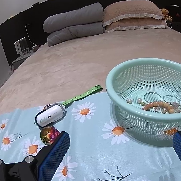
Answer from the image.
Measured from the camera, the farther of pixel (108, 58) and pixel (150, 103) is pixel (108, 58).
In this photo, of pixel (121, 49) and the white case at (50, 114), the more distant one is pixel (121, 49).
From the viewpoint of this photo, pixel (18, 44) is 140.3 cm away.
